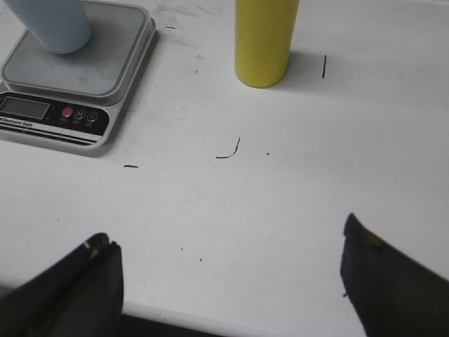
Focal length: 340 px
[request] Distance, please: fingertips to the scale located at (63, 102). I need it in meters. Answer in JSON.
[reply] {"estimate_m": 0.338}
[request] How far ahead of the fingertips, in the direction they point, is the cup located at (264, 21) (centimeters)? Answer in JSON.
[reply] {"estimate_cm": 25.8}
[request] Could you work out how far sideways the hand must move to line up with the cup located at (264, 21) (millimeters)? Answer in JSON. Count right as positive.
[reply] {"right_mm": 35}
